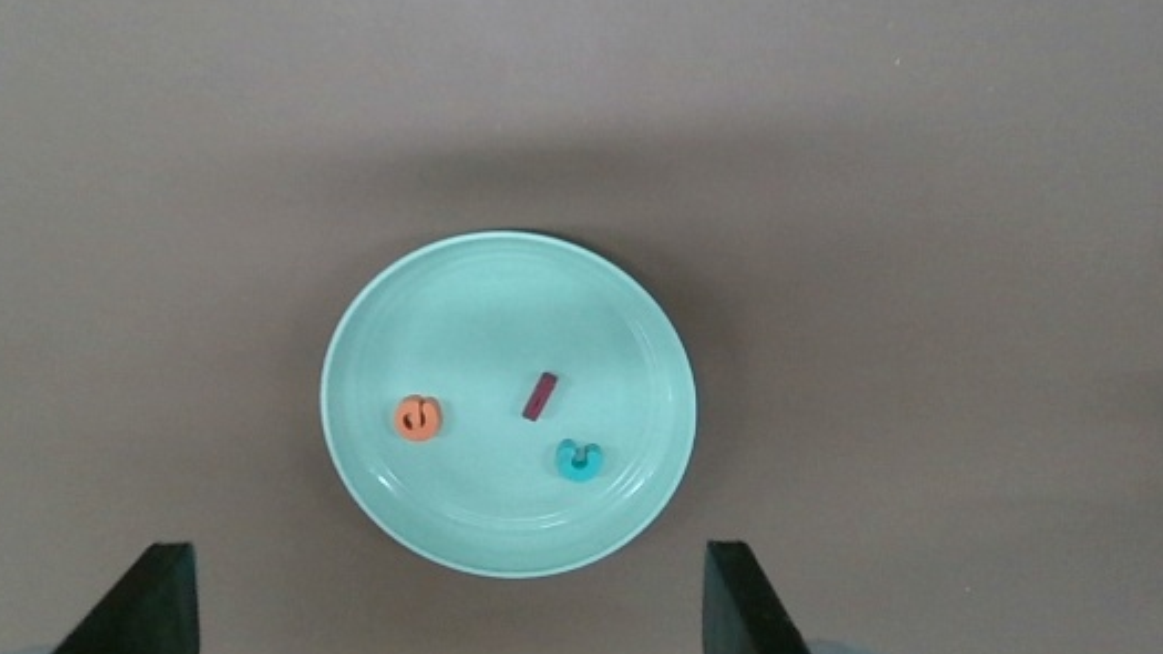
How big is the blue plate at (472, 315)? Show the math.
Actual span ≈ 19.6 cm
Opposite edges: (322, 405), (694, 405)
Span in the image = 694 − 322 = 372 px
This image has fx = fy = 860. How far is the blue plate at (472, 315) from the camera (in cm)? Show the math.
Depth = focal length × actual span ÷ span in the image = 860 × 19.6 ÷ 372 = 45.3 cm
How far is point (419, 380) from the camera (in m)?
0.47
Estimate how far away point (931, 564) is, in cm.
48.6
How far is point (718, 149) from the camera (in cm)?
43.8
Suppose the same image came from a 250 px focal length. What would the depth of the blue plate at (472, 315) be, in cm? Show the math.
Depth = focal length × actual span ÷ span in the image = 250 × 19.6 ÷ 372 = 13.2 cm
